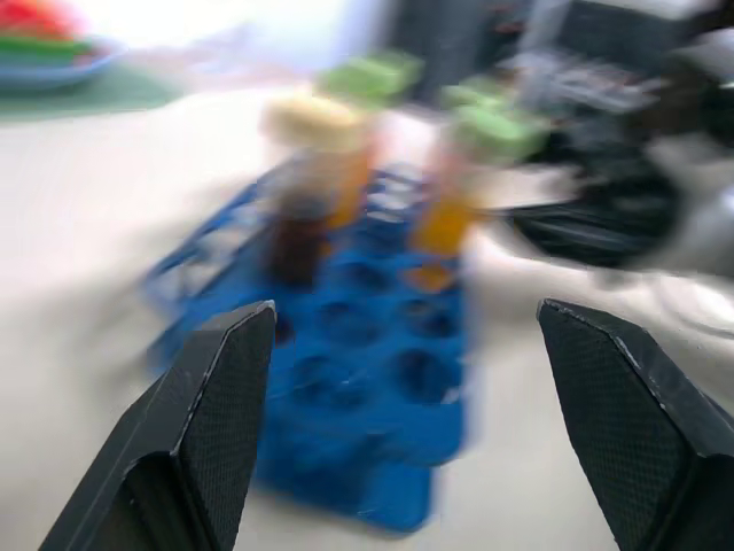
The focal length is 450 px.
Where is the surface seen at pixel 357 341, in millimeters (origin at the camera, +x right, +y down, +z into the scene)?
(-4, 25, 177)

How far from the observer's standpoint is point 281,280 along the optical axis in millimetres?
183

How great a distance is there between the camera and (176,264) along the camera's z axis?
0.188 metres

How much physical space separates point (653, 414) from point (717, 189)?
20.0 cm

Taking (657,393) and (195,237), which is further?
(195,237)

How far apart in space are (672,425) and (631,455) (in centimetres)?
1.1

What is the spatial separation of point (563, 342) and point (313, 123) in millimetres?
102

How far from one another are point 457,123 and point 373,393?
0.434 feet

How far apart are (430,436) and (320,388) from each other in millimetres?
39

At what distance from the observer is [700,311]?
14.70 inches

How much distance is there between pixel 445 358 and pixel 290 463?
0.070m

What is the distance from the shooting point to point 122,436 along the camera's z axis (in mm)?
60

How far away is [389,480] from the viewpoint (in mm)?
174

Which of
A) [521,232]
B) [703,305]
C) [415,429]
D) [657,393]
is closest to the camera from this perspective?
[657,393]

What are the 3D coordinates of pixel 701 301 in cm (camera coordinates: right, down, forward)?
(29.1, 2.1, 39.1)

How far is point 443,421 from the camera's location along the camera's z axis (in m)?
0.150

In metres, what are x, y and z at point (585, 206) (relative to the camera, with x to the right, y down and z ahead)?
(0.100, -0.033, 0.208)

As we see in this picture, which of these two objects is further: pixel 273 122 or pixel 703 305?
pixel 703 305

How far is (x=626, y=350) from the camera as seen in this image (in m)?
0.072

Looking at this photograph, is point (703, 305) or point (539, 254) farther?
point (703, 305)

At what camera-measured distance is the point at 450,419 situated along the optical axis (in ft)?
0.497

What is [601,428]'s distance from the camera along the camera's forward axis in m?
0.077

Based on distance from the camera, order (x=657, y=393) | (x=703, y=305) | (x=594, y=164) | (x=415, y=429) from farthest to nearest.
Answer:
(x=703, y=305)
(x=594, y=164)
(x=415, y=429)
(x=657, y=393)
